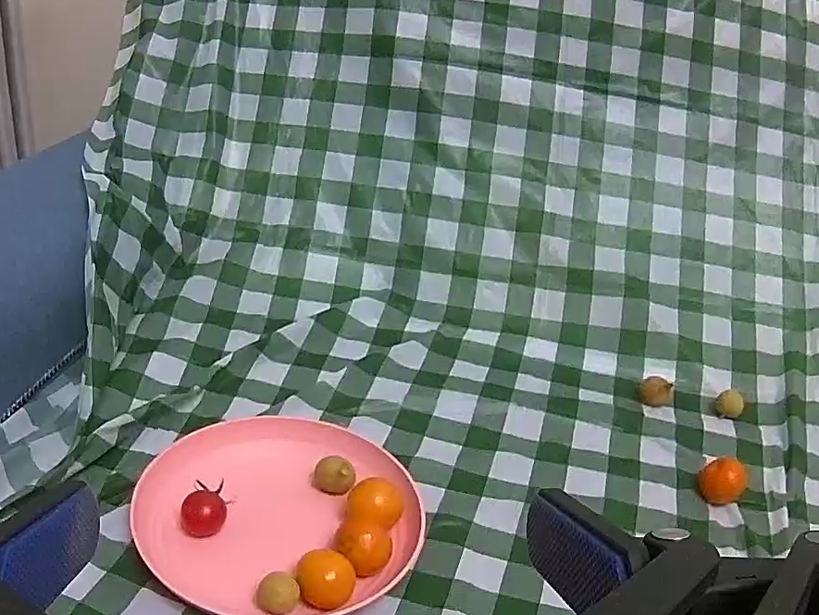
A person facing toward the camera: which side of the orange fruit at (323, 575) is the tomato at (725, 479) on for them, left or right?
Left.
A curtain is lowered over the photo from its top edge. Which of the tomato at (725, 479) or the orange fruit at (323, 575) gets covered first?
The tomato.
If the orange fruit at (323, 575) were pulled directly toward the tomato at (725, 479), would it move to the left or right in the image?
Right.
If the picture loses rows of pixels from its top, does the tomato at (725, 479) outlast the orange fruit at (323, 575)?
No.
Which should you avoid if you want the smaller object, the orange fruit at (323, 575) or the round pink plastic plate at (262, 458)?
The round pink plastic plate.
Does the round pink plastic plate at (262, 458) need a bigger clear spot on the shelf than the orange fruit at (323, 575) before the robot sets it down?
Yes.
